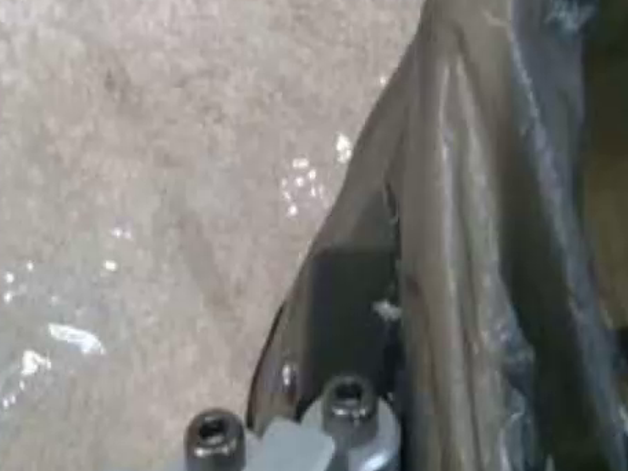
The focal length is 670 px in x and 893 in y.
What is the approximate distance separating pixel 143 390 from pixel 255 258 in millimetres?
67

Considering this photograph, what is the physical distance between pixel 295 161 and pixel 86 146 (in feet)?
0.32

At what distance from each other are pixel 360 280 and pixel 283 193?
0.21 m

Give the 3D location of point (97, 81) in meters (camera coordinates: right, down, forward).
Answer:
(-0.101, -0.053, 0.315)

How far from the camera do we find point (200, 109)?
0.33 m

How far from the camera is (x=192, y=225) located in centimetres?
31.1

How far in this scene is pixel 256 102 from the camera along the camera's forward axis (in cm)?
33.5

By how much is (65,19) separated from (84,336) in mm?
112

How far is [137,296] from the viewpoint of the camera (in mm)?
304

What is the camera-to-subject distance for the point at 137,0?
0.33 meters

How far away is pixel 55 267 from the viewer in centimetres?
30.1

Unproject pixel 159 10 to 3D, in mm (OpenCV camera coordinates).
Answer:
(-76, -83, 333)

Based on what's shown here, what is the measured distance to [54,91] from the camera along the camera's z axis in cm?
31.0

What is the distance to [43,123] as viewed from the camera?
30.7cm

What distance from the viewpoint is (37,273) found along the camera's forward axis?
30.0cm

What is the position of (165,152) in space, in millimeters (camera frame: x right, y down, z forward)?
(-69, -29, 316)

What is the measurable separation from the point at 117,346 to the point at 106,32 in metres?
0.11

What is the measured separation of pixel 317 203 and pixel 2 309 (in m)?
0.15
